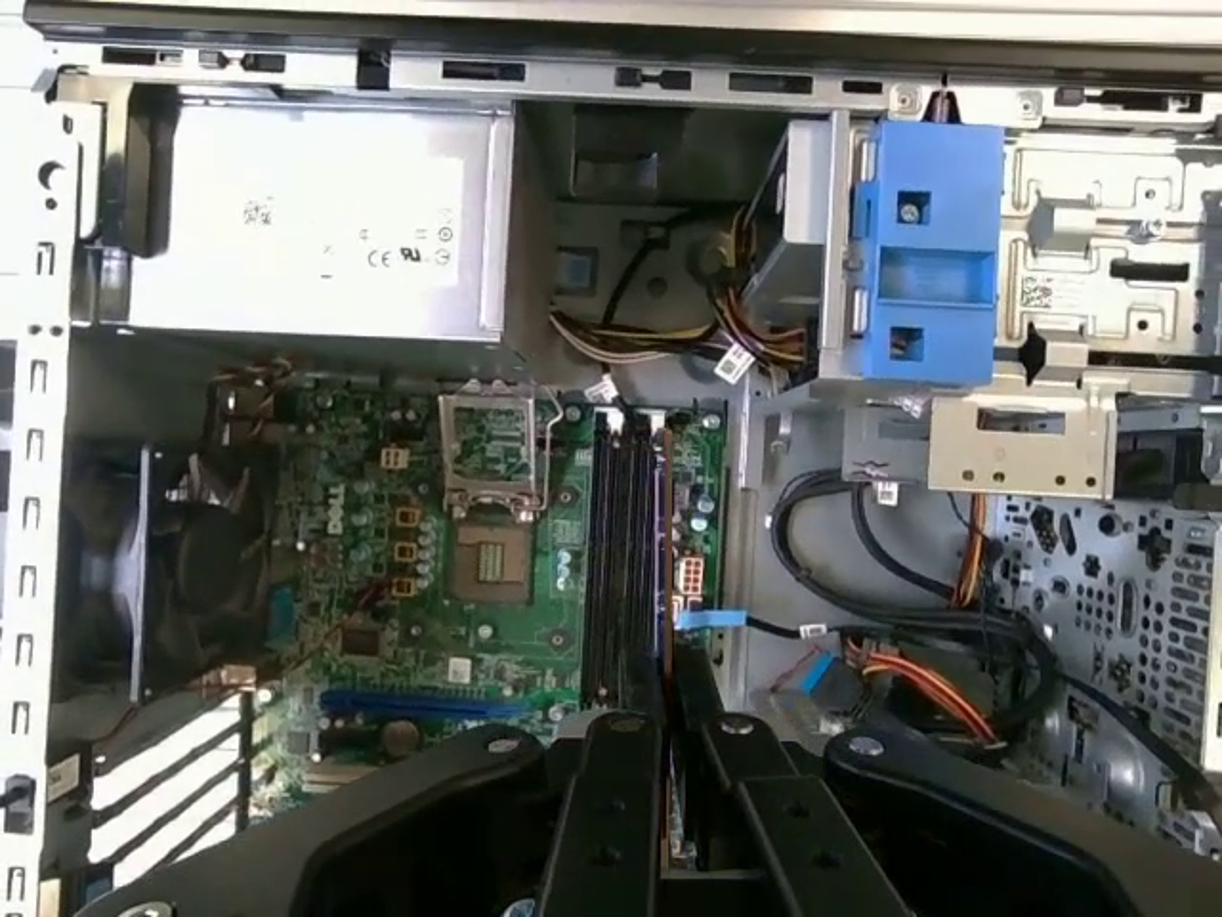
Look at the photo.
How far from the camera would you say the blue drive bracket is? Estimated at 237 millimeters.
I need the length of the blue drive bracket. Somewhere around 82 millimeters.
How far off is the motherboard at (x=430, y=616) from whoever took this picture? Roughly 396 millimeters from the viewpoint.
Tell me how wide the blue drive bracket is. Around 43 millimeters, I'd say.
